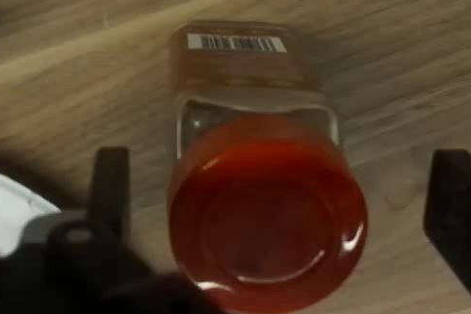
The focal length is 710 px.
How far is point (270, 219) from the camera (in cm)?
15.1
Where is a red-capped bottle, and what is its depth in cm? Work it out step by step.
Location: (266, 196)
Edge pixels: (175, 167), (347, 167)
Apparent span = 347 - 175 = 172 px
Physical span: about 3.7 cm
Depth = focal length * physical span / apparent span = 710 * 3.7 / 172 = 15.3 cm
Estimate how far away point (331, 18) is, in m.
0.246
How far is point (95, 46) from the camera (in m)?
0.252
